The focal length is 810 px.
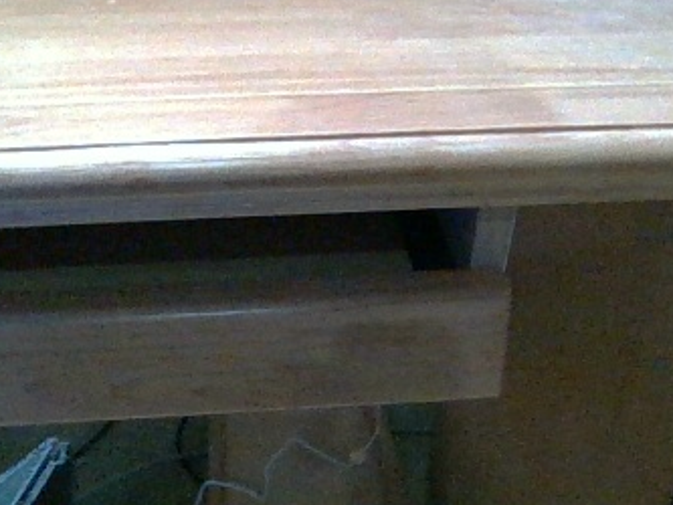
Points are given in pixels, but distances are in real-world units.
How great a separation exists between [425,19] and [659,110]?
156mm

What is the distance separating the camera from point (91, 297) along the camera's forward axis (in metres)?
0.282

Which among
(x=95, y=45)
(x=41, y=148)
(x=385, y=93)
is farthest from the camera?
(x=95, y=45)

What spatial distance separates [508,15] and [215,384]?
240 millimetres

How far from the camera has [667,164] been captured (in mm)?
259

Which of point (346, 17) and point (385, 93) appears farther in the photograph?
point (346, 17)

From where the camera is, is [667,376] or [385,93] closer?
[385,93]

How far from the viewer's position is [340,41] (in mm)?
362

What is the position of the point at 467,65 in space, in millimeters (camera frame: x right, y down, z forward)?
(52, -74, 323)

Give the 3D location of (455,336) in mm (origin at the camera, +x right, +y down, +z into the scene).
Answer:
(44, 31, 294)

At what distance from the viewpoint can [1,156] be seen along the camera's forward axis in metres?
0.242

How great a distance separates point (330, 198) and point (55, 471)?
0.171 meters

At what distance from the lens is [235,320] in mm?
284

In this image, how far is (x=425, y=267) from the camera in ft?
1.052

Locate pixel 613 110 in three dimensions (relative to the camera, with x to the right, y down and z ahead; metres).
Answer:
(0.093, -0.048, 0.274)

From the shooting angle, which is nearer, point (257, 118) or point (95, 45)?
point (257, 118)

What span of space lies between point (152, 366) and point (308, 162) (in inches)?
3.78

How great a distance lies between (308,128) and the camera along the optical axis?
258 mm

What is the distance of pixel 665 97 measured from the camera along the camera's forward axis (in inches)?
11.32

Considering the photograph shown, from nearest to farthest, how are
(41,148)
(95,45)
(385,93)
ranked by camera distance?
1. (41,148)
2. (385,93)
3. (95,45)

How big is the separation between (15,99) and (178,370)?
113 millimetres

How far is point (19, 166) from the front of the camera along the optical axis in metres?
0.241

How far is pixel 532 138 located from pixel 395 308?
0.253 feet
